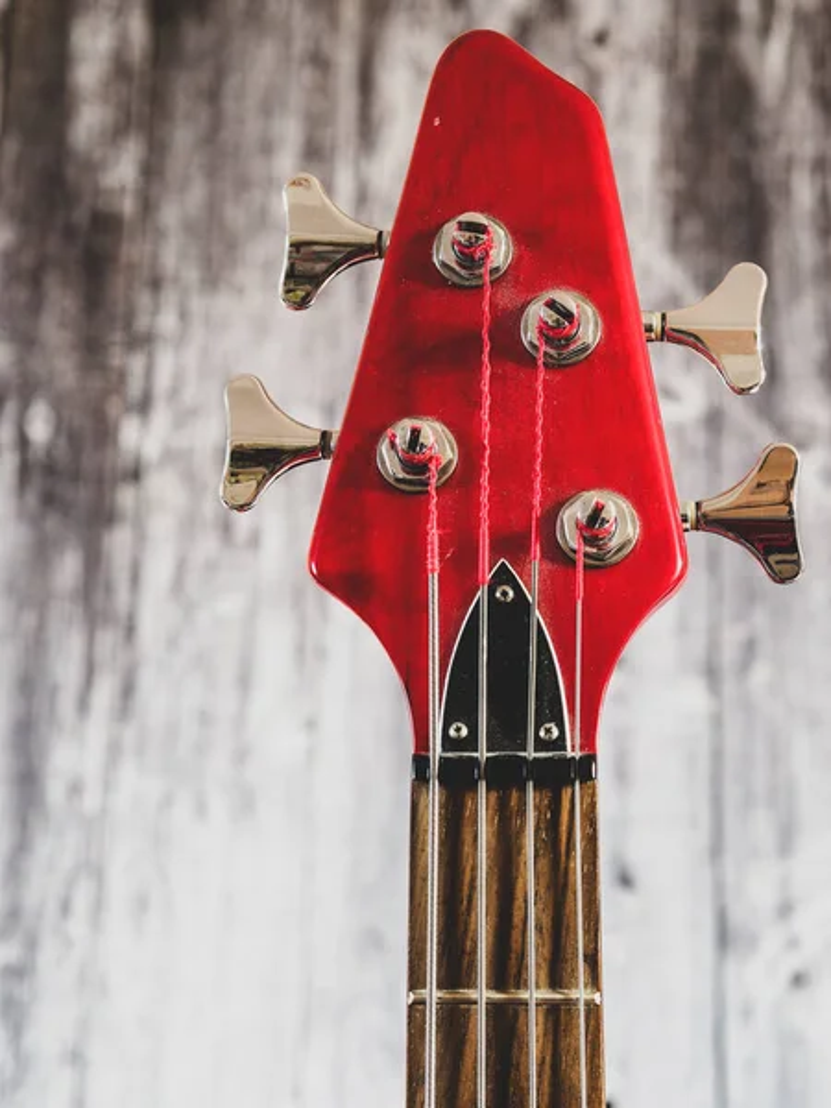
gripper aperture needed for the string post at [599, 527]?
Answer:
1.8 centimeters
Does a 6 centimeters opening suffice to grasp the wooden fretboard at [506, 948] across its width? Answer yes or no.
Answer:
yes
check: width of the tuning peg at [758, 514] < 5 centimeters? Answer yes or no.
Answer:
yes
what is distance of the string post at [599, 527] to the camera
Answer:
46.0 centimeters
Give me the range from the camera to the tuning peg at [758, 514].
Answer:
46.9 centimeters
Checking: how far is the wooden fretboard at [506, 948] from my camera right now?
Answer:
44.8 centimeters
